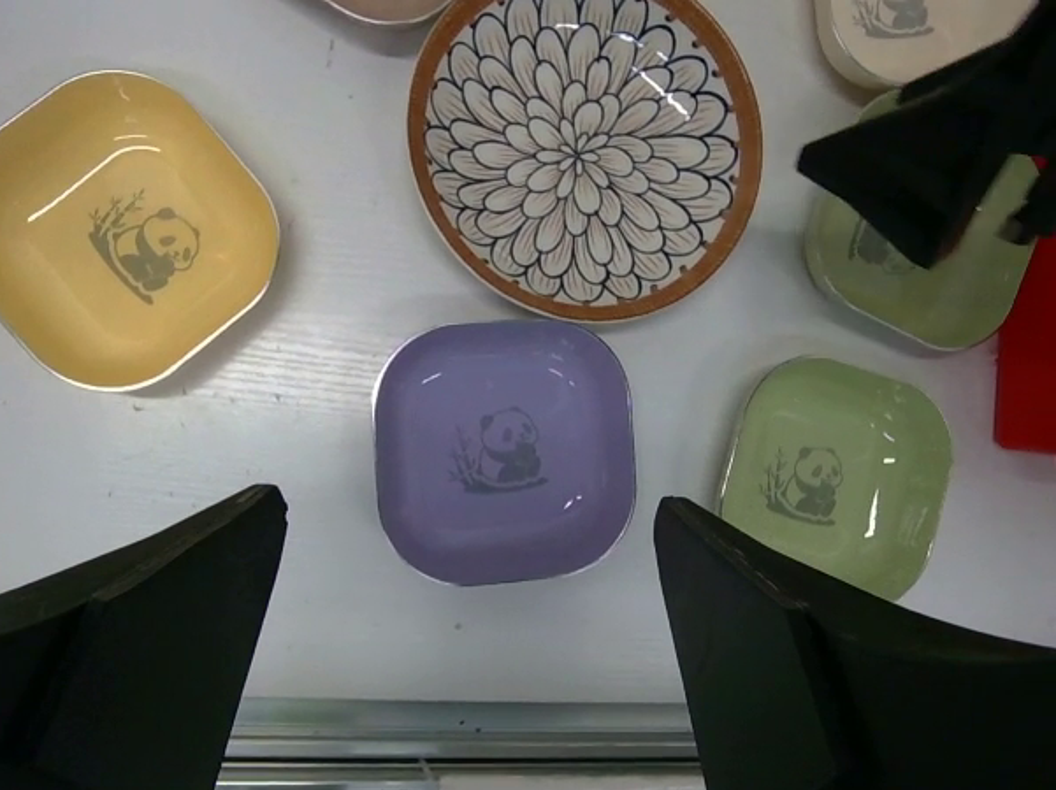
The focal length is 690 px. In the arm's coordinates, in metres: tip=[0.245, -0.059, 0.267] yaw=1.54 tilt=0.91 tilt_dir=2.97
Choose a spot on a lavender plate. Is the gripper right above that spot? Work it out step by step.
Lavender plate: pixel (503, 430)
Going straight down, the gripper lands at: (410, 464)
Error right in the picture ≈ 0.054 m
Error up in the picture ≈ 0.020 m
Picture right, in the arm's axes = (cos(yaw), sin(yaw)) = (cos(1.54), sin(1.54)) = (0.031, 1.000)
Picture up, in the arm's axes = (-sin(yaw), cos(yaw)) = (-1.000, 0.031)
Move = error right * picture right + error up * picture up = 0.054 * (0.031, 1.000) + 0.020 * (-1.000, 0.031) = (-0.018, 0.055) m
Target = tip + move = (0.245, -0.059) + (-0.018, 0.055) = (0.227, -0.004) m
Length of the move = sqrt((-0.018)^2 + 0.055^2) = 0.058 m
Lined up (within 0.02 m)? 0.058 >= 0.02, so no
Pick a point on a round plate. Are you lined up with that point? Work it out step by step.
Round plate: pixel (585, 141)
Going straight down, the gripper lands at: (410, 464)
Error right in the picture ≈ 0.103 m
Error up in the picture ≈ 0.194 m
Picture right, in the arm's axes = (cos(yaw), sin(yaw)) = (cos(1.54), sin(1.54)) = (0.031, 1.000)
Picture up, in the arm's axes = (-sin(yaw), cos(yaw)) = (-1.000, 0.031)
Move = error right * picture right + error up * picture up = 0.103 * (0.031, 1.000) + 0.194 * (-1.000, 0.031) = (-0.191, 0.109) m
Target = tip + move = (0.245, -0.059) + (-0.191, 0.109) = (0.054, 0.050) m
Length of the move = sqrt((-0.191)^2 + 0.109^2) = 0.220 m
Lined up (within 0.02 m)? 0.220 >= 0.02, so no
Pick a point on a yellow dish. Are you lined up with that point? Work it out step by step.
Yellow dish: pixel (104, 223)
Going straight down, the gripper lands at: (410, 464)
Error right in the picture ≈ -0.167 m
Error up in the picture ≈ 0.131 m
Picture right, in the arm's axes = (cos(yaw), sin(yaw)) = (cos(1.54), sin(1.54)) = (0.031, 1.000)
Picture up, in the arm's axes = (-sin(yaw), cos(yaw)) = (-1.000, 0.031)
Move = error right * picture right + error up * picture up = -0.167 * (0.031, 1.000) + 0.131 * (-1.000, 0.031) = (-0.136, -0.163) m
Target = tip + move = (0.245, -0.059) + (-0.136, -0.163) = (0.109, -0.222) m
Length of the move = sqrt((-0.136)^2 + (-0.163)^2) = 0.212 m
Lined up (within 0.02 m)? 0.212 >= 0.02, so no
